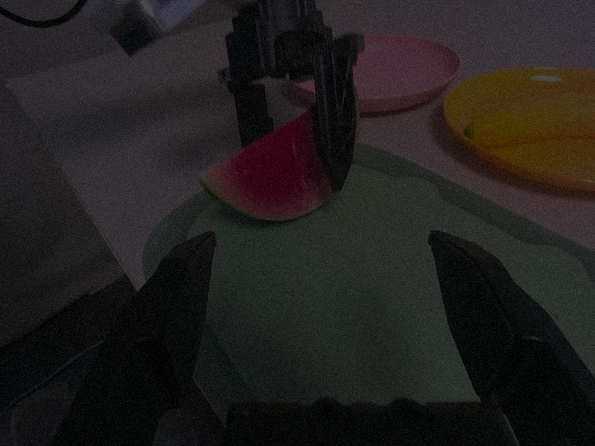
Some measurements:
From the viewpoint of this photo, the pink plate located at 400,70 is 44 centimetres away.
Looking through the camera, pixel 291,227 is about 26 centimetres away.
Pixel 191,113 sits 43 centimetres from the camera.
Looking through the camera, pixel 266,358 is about 19 centimetres away.
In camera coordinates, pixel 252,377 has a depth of 18 centimetres.
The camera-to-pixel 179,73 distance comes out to 53 centimetres.
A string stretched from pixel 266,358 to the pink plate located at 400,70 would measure 38 centimetres.
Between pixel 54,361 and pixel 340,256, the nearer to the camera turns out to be pixel 340,256.
